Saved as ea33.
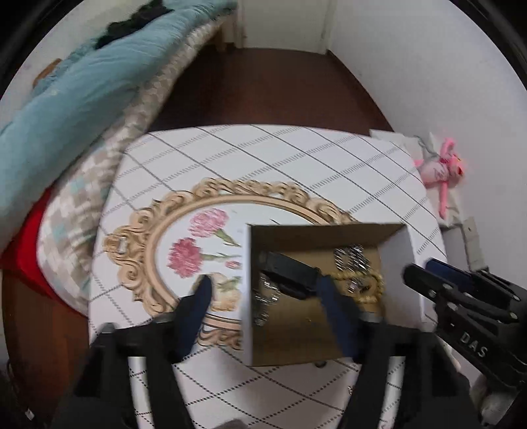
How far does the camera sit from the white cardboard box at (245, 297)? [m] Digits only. 0.147
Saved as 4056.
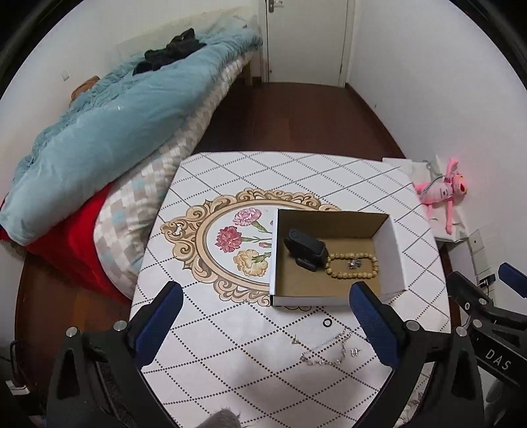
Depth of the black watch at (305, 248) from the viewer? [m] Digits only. 0.264
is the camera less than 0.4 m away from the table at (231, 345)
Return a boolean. true
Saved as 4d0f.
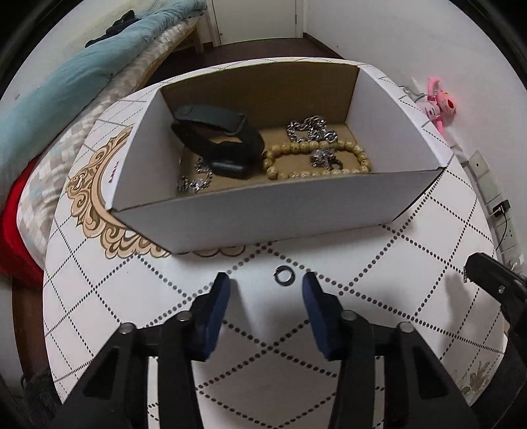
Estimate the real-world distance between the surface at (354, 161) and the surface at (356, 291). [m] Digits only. 0.109
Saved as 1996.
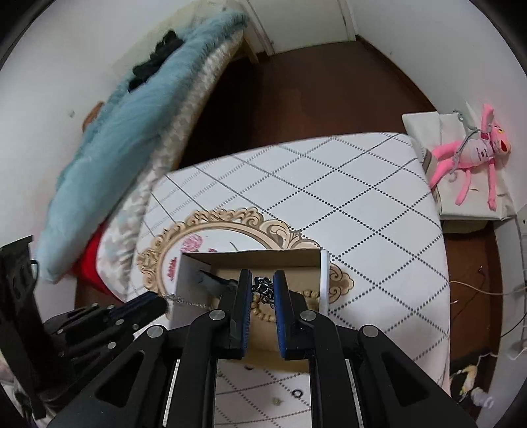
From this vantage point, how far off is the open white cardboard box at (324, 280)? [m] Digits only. 0.168
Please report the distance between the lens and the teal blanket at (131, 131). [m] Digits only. 0.430
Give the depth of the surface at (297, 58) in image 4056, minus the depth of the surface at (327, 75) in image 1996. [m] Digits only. 0.463
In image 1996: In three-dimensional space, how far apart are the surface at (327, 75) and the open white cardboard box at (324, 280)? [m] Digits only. 1.471
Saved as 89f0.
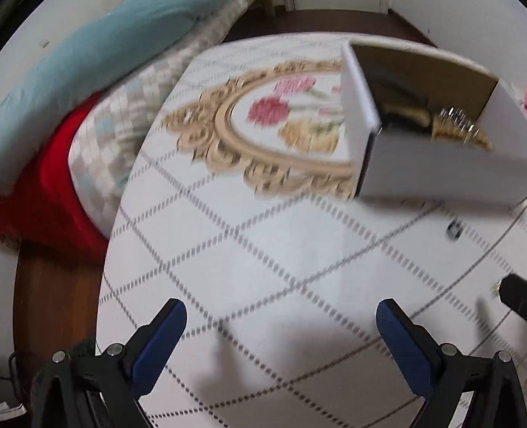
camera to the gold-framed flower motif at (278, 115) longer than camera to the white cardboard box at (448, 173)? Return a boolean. true
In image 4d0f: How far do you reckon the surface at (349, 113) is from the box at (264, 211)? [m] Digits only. 0.151
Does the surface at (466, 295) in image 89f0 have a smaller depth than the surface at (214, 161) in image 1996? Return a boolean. true
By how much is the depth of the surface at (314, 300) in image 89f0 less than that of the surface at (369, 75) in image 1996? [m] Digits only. 0.812
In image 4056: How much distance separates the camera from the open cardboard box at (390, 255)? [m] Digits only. 0.250
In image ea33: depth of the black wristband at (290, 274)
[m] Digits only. 0.172
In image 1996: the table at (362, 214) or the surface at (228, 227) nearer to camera table at (362, 214)
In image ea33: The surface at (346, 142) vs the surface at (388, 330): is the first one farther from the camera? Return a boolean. true
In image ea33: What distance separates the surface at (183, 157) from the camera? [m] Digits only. 0.282
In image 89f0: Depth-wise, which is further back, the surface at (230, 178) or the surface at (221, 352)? surface at (230, 178)
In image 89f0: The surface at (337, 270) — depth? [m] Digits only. 0.143
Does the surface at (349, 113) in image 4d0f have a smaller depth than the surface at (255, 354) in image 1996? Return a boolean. true
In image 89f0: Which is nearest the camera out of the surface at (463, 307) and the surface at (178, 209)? surface at (463, 307)
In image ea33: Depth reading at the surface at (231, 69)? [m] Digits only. 1.204
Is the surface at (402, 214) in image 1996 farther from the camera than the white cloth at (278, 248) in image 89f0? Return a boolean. true
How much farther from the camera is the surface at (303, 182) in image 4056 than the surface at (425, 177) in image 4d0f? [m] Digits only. 0.310
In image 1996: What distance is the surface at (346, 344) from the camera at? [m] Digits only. 0.063
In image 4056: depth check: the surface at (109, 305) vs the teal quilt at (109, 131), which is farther surface at (109, 305)
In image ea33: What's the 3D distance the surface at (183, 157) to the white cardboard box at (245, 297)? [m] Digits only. 0.236
